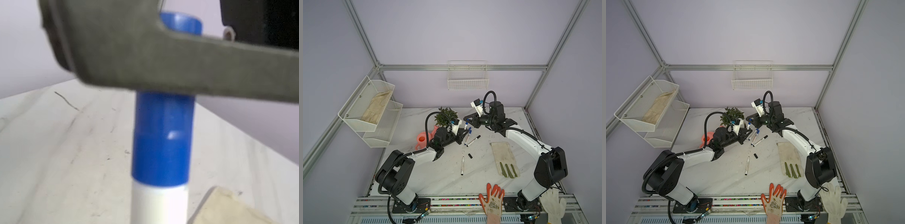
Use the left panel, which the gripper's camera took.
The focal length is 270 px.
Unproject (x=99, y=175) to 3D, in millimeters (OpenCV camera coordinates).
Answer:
(-74, 89, 394)

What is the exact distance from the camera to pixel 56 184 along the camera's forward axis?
1.184ft

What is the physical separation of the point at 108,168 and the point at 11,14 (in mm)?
282

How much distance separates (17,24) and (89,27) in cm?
48.9

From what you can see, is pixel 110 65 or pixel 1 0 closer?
pixel 110 65

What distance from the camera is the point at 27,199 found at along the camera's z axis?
13.07 inches

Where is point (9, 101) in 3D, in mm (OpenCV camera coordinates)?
(-244, -16, 477)

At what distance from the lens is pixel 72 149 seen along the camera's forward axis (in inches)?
16.62

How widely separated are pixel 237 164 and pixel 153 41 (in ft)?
1.649

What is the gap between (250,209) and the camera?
15.93 inches

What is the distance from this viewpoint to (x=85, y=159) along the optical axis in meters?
0.412

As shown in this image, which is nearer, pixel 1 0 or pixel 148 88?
pixel 148 88

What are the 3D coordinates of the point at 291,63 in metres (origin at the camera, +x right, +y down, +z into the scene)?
(0.027, -0.009, 0.052)

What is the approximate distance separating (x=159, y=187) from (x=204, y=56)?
25mm

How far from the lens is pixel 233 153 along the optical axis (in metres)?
0.532

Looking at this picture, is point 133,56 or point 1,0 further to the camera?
point 1,0

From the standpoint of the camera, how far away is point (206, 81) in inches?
1.91

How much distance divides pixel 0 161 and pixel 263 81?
39.3 cm

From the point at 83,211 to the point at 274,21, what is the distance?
0.319 m

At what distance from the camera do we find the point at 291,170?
538mm

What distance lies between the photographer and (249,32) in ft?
0.285
